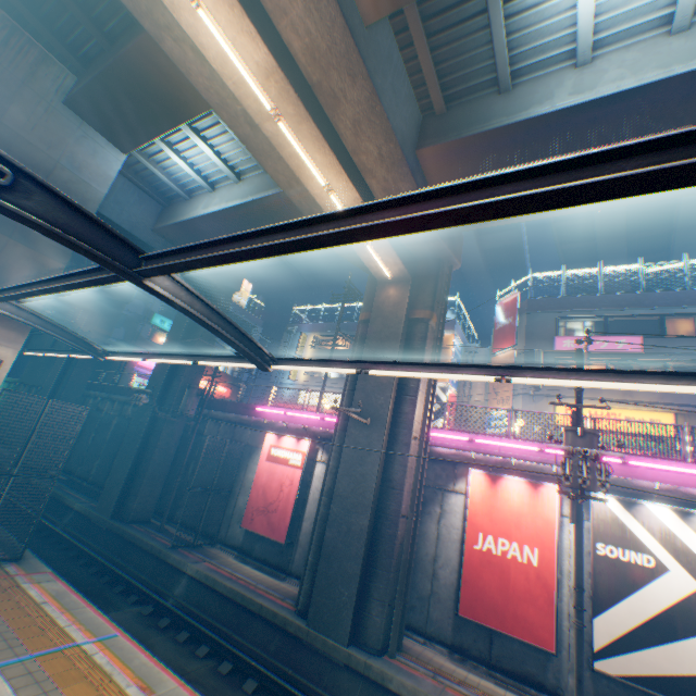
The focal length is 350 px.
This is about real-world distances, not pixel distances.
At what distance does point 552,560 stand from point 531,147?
11755mm

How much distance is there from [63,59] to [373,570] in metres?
19.7

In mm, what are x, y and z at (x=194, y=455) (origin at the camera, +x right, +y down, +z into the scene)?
(-8899, 6195, 20125)

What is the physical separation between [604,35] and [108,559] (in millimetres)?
24971

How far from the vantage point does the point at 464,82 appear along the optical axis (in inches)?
385

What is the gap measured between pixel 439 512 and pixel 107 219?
1901 centimetres

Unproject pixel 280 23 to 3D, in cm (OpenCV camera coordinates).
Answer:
(-141, -675, 724)

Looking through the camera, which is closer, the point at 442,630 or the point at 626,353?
the point at 442,630

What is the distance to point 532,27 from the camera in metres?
8.29

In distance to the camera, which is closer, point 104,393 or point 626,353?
point 626,353

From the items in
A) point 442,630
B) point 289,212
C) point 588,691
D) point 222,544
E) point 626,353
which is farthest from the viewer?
point 626,353

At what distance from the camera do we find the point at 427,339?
13.5 metres

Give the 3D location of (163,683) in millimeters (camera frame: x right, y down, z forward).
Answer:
(-3733, 6794, 7047)

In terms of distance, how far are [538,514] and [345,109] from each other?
1280 cm

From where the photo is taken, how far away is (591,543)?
393 inches

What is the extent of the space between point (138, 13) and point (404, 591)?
16744 mm

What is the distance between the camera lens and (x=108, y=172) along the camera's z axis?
495 inches

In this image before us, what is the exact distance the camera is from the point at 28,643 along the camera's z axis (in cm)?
730

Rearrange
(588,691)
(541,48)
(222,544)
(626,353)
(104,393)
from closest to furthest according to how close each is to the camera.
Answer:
(541,48) < (588,691) < (222,544) < (626,353) < (104,393)

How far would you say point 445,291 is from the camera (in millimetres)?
14578

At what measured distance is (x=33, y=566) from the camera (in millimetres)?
10711

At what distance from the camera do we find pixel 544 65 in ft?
29.6

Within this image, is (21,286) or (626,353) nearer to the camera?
(21,286)
